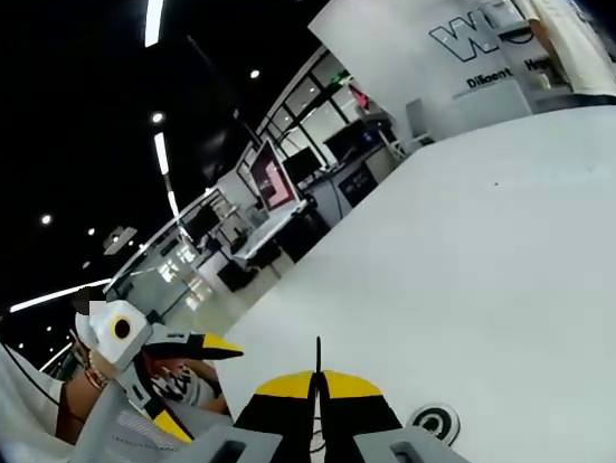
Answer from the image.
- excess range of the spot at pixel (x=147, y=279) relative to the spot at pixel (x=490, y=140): 150.8 inches
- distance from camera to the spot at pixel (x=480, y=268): 9.1 inches
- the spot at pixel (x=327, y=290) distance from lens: 17.0 inches
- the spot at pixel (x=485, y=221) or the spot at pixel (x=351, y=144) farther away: the spot at pixel (x=351, y=144)
